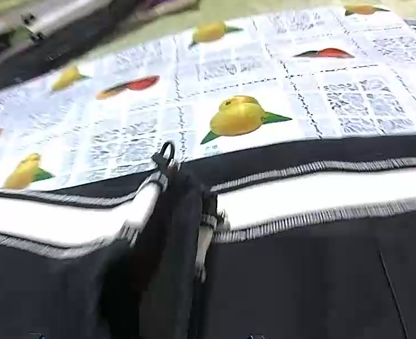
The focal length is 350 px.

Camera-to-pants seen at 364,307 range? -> Looking through the camera, the pants seen at 364,307 are about 166 mm away.
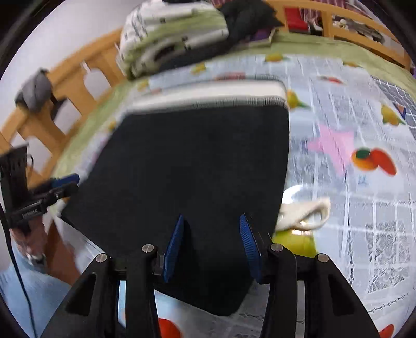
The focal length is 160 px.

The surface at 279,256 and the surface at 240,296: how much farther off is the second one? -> Along the depth axis, the surface at 240,296 lies beyond the surface at 279,256 by 30 mm.
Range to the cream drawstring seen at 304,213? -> In camera coordinates, the cream drawstring seen at 304,213 has a depth of 127 mm.
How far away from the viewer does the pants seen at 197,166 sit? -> The pants seen at 197,166 appear at a camera distance of 149 mm.
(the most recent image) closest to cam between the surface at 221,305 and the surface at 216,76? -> Measured from the camera, the closer of the surface at 221,305 and the surface at 216,76 is the surface at 221,305.
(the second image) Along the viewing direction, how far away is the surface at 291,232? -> The estimated depth of the surface at 291,232 from the camera is 132 mm.
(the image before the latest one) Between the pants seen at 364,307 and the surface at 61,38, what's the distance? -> The Euclidean distance from the pants seen at 364,307 to the surface at 61,38 measures 661 mm.
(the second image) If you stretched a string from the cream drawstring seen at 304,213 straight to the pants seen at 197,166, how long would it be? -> The cream drawstring seen at 304,213 and the pants seen at 197,166 sit about 109 mm from each other.
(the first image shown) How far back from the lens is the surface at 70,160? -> From the lens, the surface at 70,160 is about 354 mm away.
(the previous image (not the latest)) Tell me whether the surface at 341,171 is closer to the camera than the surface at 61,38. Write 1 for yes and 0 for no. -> 1
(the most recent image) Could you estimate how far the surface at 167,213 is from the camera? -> In camera coordinates, the surface at 167,213 has a depth of 136 mm.
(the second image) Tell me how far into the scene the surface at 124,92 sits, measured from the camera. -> The camera sees the surface at 124,92 at a depth of 624 mm.
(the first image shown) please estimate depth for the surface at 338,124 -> The camera sees the surface at 338,124 at a depth of 306 mm.
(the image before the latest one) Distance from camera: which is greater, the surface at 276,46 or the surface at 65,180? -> From the camera's viewpoint, the farther of the surface at 276,46 and the surface at 65,180 is the surface at 276,46.
